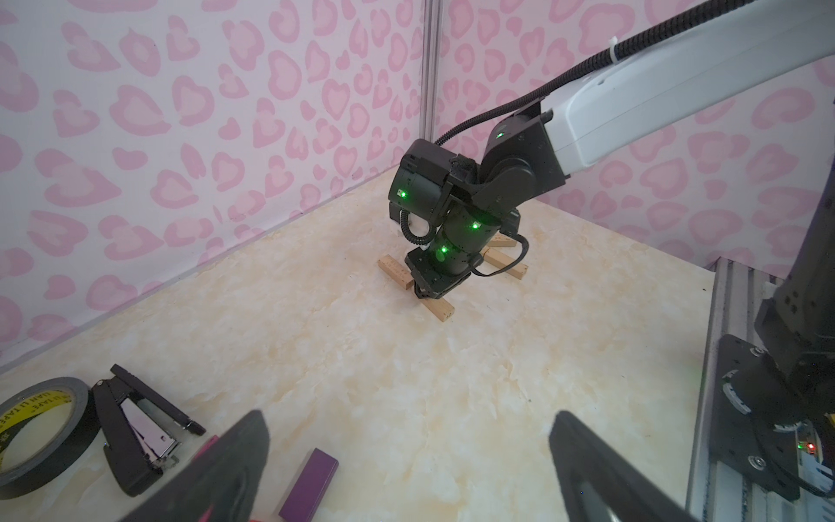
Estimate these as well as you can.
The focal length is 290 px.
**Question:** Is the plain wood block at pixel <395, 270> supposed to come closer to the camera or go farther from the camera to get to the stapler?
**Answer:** Closer

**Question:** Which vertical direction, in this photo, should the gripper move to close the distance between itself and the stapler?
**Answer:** Down

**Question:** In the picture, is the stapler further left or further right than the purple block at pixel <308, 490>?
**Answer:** Left

